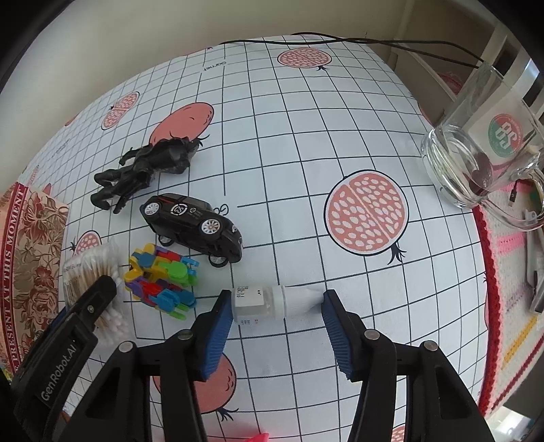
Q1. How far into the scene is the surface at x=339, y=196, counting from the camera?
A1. 6.5 inches

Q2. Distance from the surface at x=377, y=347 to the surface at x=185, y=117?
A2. 10.6 inches

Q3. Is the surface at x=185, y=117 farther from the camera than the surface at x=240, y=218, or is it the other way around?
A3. the surface at x=185, y=117

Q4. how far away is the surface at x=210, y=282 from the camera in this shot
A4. 5.8 inches

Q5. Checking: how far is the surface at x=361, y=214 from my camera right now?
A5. 6.3 inches

